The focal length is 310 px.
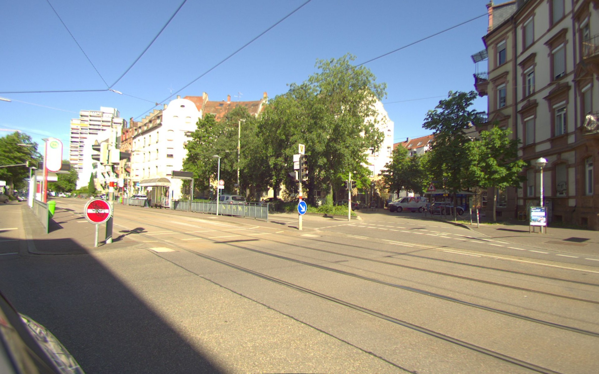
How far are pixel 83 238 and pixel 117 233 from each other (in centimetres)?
200

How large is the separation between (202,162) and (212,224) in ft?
81.9

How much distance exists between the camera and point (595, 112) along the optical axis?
1592 cm

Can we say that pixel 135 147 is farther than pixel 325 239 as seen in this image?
Yes

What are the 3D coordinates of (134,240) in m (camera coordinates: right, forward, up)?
(-5.54, 10.78, -1.84)

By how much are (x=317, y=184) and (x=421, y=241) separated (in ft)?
68.4

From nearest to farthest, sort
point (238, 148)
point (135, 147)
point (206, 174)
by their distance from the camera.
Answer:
point (238, 148) → point (206, 174) → point (135, 147)

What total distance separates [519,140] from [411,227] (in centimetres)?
924

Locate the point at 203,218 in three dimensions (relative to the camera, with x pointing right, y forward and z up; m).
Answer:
(-6.10, 20.85, -2.13)

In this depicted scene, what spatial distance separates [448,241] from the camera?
1215 centimetres

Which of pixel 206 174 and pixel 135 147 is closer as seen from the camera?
pixel 206 174

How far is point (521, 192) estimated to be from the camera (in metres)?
24.0

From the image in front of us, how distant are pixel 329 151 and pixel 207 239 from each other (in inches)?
553

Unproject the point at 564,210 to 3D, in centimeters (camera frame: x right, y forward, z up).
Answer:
(1660, 1914, -148)

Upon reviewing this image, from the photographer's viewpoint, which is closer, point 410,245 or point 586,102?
point 410,245

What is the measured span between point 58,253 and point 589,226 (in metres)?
23.3

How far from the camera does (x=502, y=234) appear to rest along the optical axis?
616 inches

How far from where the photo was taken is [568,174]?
1914 centimetres

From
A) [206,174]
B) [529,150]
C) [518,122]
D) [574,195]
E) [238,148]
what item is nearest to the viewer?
[574,195]

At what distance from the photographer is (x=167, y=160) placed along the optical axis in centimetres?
6137

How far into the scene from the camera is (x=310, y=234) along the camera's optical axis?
1313 centimetres

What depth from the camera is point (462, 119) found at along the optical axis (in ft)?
86.7

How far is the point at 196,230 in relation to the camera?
1459 cm
